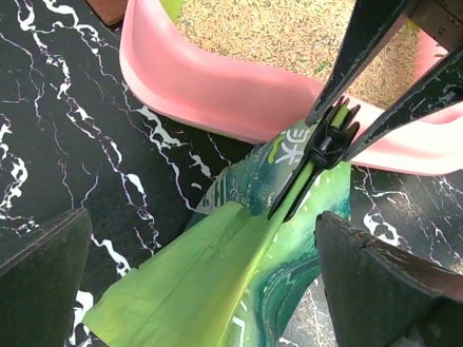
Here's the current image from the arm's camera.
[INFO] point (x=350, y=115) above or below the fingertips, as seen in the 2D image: above
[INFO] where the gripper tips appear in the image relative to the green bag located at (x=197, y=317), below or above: above
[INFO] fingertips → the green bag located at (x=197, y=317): 10.8 cm
